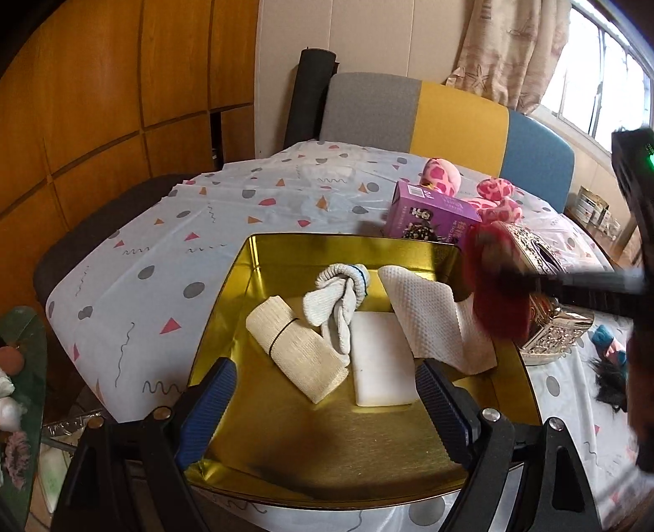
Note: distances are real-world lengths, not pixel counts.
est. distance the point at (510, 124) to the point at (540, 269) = 91.3 centimeters
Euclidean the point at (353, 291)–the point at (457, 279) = 15.7 centimeters
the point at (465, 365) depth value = 22.0 centimeters
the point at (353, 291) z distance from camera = 25.0 centimeters
